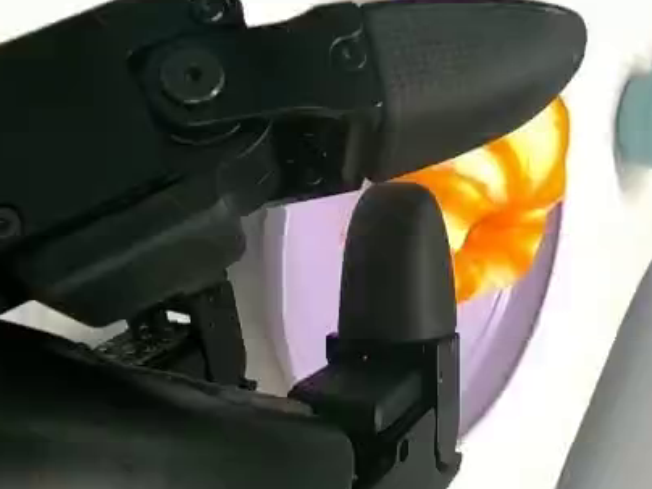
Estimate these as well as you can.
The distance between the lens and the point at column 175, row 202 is 69 millimeters.
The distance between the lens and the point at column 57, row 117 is 67 millimeters.
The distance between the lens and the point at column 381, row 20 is 79 millimeters.
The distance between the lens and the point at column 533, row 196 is 263 millimeters.
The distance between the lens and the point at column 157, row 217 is 68 millimeters.
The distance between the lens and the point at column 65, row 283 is 67 millimeters.
